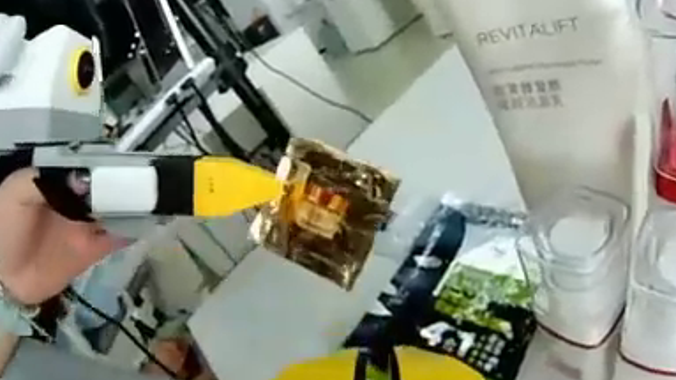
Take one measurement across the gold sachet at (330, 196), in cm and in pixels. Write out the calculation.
Actual size: about 6.1 cm
Opposite edges: (297, 264), (350, 158)
Size in pixels = sqrt((350 - 297)^2 + (264 - 158)^2) = 119 px
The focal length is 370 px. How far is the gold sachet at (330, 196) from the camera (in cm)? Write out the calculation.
Depth = focal length * actual size / size in pixels = 370 * 6.1 / 119 = 19.0 cm
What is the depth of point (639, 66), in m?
0.076
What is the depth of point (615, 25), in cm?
7.4
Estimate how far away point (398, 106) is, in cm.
49.5
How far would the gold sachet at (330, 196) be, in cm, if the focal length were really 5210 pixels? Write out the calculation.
Depth = focal length * actual size / size in pixels = 5210 * 6.1 / 119 = 267.1 cm
